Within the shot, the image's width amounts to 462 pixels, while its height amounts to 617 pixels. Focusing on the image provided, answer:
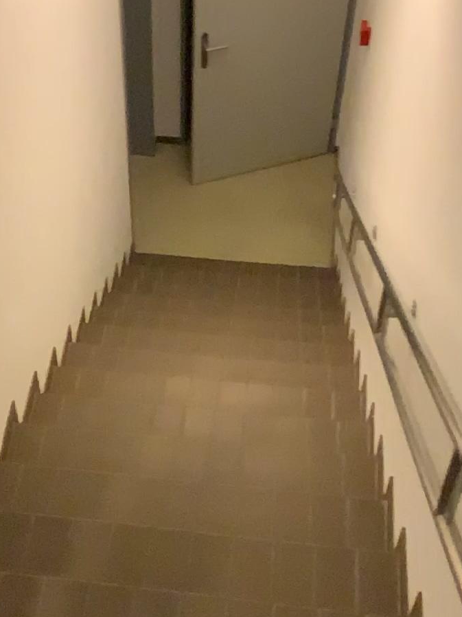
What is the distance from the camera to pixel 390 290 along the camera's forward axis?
3338mm

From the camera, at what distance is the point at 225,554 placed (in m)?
2.76

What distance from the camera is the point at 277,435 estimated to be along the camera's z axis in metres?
3.55

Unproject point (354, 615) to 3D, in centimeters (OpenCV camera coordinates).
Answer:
(29, 72, 253)

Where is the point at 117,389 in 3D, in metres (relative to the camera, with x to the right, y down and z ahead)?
(-0.41, 0.29, 3.90)

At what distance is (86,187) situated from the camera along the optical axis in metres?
4.67

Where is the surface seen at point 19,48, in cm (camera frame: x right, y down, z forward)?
(-62, -76, 323)

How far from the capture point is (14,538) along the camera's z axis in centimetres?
271

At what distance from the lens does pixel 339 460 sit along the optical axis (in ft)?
11.1

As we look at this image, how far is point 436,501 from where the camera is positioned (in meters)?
2.29

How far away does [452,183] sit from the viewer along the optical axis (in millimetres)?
2621

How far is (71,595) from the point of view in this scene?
2.50 meters
